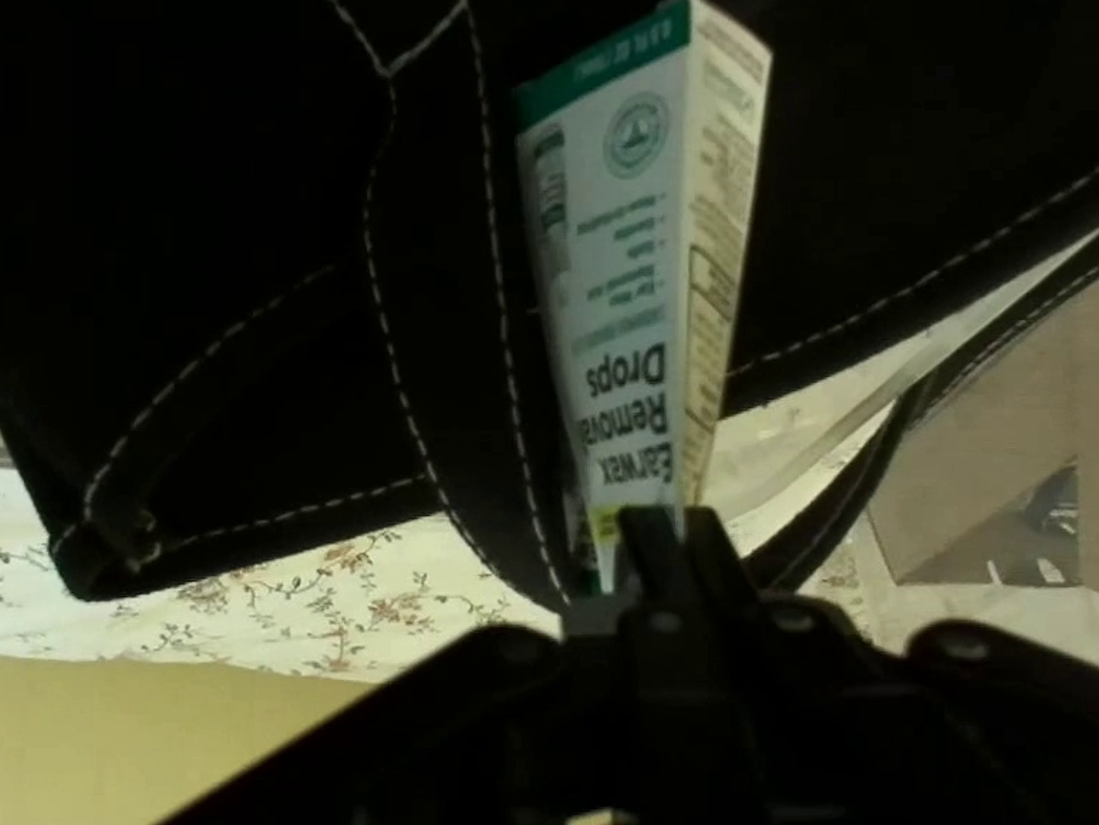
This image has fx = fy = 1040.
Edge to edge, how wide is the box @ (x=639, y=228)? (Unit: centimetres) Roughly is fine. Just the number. 3
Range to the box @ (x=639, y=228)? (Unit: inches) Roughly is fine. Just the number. 6
